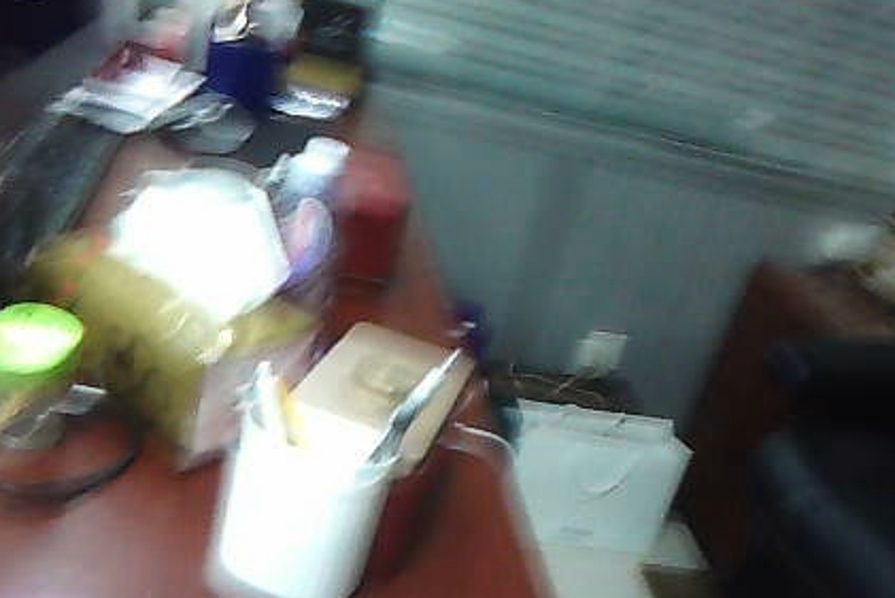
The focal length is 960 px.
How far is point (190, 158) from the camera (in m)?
1.180
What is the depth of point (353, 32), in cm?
159.3
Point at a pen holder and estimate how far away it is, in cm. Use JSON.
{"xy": [298, 513], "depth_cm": 52.0}
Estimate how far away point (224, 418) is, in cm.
64.1
